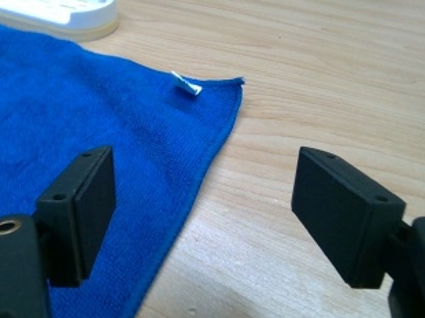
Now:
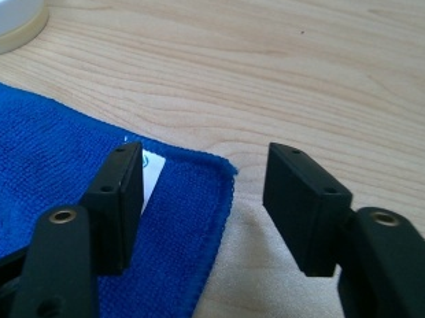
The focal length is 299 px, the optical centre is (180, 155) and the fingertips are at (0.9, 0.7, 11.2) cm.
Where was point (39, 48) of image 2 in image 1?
[115, 39]
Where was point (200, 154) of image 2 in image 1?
[223, 83]
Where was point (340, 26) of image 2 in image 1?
[303, 35]
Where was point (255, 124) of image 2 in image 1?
[252, 77]
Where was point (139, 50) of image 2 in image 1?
[178, 42]
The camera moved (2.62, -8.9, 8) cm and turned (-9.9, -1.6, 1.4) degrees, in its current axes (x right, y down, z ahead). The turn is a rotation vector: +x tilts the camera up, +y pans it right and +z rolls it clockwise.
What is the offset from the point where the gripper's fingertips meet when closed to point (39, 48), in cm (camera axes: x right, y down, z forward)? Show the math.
In image 1: (115, 39)
Lens distortion: small
Without the rotation = (115, 39) rotated by (9.9, 1.6, -1.4) degrees = (115, -23)
Parallax in x = 115 - 39 = 76 px
Pixels from centre = 115 - 180 = -65 px
Depth = (focal length * move right - pixels from centre * move ahead) / parallax = (299 * 2.62 - (-65) * 8) / 76 = (783.38 - (-520)) / 76 = 1303.38 / 76 = 17.1 cm
Right of the camera: about -8.2 cm
Down from the camera: about -6.2 cm
Offset = (right, down, depth) - fingertips = (-8.2, -6.2, 17.1) - (0.9, 0.7, 11.2) = (-9.1, -6.9, 5.9) cm
Between the fingers? no
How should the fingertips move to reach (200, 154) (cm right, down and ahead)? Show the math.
In image 1: (223, 83)
Lens distortion: small
Without the rotation = (223, 83) rotated by (9.9, 1.6, -1.4) degrees = (232, 24)
Parallax in y = 24 - 154 = -130 px
Pixels from centre = 24 - 155 = -131 px
Depth = (focal length * move down - pixels from centre * move ahead) / parallax = (299 * (-8.9) - (-131) * 8) / (-130) = (-2661.1 - (-1048)) / (-130) = -1613.1 / (-130) = 12.4 cm
Right of the camera = (x - centre x) * depth / focal length = (200 - 180) * 12.4 / 299 = 0.8 cm
Down from the camera = (y - centre y) * depth / focal length = (154 - 155) * 12.4 / 299 = 0.0 cm
Offset = (right, down, depth) - fingertips = (0.8, 0.0, 12.4) - (0.9, 0.7, 11.2) = (-0.1, -0.7, 1.2) cm
Between the fingers? maybe
